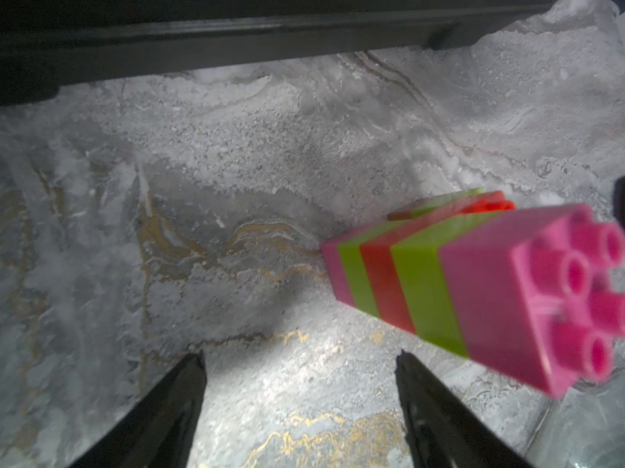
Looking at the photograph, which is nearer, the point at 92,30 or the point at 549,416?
the point at 92,30

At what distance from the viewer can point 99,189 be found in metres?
0.104

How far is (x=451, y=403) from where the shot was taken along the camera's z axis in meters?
0.074

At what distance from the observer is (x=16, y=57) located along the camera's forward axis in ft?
0.240

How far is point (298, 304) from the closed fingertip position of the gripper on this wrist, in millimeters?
40

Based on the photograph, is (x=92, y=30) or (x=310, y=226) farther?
(x=310, y=226)

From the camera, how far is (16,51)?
0.230ft

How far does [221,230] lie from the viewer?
12.1cm

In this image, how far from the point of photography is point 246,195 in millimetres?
126

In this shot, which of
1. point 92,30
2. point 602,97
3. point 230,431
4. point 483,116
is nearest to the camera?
point 92,30

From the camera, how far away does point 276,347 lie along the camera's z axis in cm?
13.0

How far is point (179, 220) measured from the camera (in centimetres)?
11.5

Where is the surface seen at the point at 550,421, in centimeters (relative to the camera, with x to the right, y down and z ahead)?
(17.3, 12.8, 20.6)

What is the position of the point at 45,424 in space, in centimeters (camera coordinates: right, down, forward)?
(-10.0, 6.7, 9.7)

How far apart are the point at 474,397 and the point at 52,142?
25.9 cm

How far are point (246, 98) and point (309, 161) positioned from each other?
43mm

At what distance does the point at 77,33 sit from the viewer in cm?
7.2

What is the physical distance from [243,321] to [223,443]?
0.051 meters

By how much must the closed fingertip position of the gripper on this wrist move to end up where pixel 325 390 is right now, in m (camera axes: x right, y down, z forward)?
(0.011, 0.029, 0.042)

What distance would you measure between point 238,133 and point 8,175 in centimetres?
8.9

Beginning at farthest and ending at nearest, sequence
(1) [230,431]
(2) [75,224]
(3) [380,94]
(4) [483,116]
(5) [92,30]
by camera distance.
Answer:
1. (4) [483,116]
2. (3) [380,94]
3. (1) [230,431]
4. (2) [75,224]
5. (5) [92,30]

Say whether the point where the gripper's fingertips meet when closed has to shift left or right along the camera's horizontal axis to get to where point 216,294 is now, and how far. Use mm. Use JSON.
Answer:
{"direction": "left", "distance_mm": 40}

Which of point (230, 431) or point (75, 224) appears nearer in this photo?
point (75, 224)

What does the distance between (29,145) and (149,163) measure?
4.1 cm

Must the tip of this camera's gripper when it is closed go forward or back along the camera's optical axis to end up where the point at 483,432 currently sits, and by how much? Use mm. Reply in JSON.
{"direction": "back", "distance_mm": 32}

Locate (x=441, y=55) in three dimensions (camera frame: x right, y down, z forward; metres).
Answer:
(0.087, -0.114, 0.176)

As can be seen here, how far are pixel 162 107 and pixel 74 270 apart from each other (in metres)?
0.073
